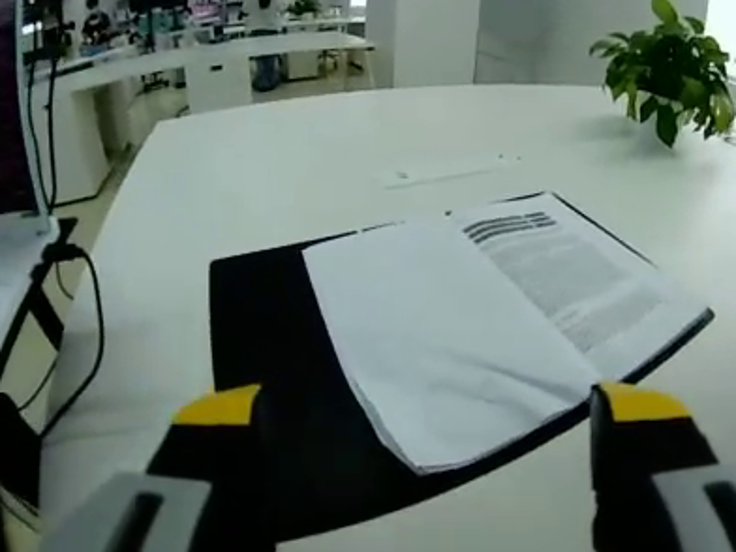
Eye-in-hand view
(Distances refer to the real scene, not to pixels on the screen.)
The vector from the spot at pixel (x=216, y=184) to the spot at pixel (x=688, y=248) has a length of 726 mm.
Of the spot at pixel (x=618, y=271) and the spot at pixel (x=459, y=233), the lower depth value goes to the spot at pixel (x=618, y=271).
Measured from the camera, the spot at pixel (x=571, y=27) is 2264 mm away.
When the spot at pixel (x=216, y=184) and the spot at pixel (x=168, y=55) are compared by distance to the camera, the closer is the spot at pixel (x=216, y=184).
